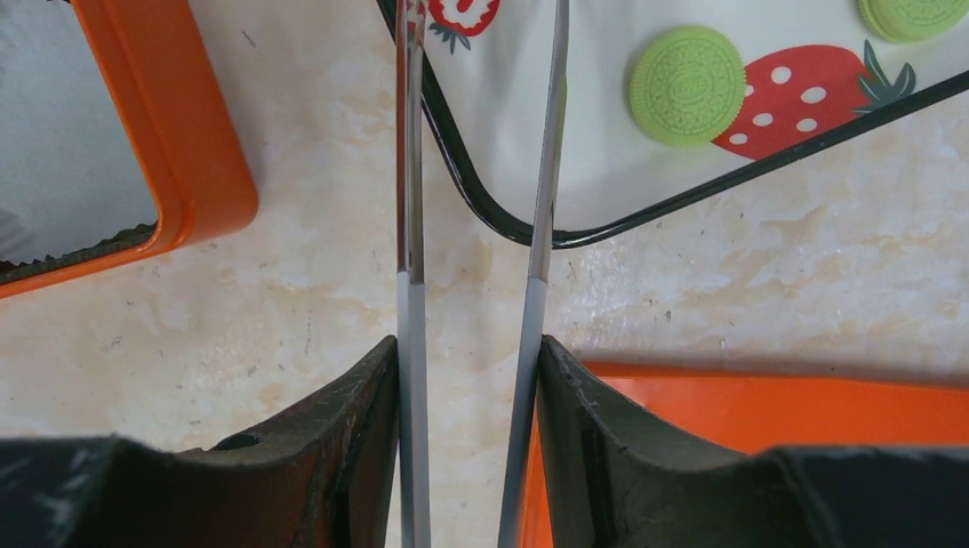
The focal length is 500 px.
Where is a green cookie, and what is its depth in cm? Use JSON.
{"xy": [688, 82], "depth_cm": 18.8}
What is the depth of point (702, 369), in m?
0.226
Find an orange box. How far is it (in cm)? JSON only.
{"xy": [146, 45], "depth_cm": 15.4}
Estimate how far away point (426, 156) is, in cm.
20.3
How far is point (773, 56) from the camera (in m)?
0.194
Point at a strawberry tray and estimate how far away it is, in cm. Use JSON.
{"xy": [835, 80], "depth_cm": 19.5}
